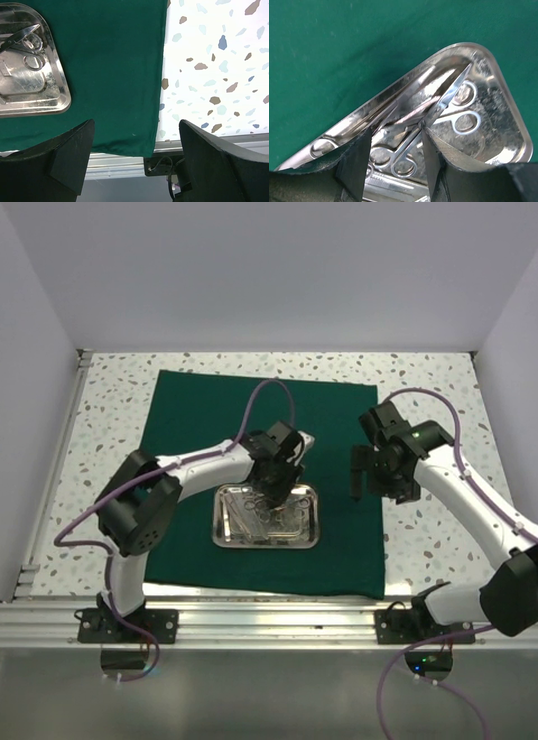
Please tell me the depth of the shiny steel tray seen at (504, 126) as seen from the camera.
168 millimeters
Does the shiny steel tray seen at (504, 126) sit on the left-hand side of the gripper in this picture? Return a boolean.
false
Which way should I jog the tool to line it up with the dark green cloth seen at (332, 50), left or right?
left
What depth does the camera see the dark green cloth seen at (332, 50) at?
124 millimeters
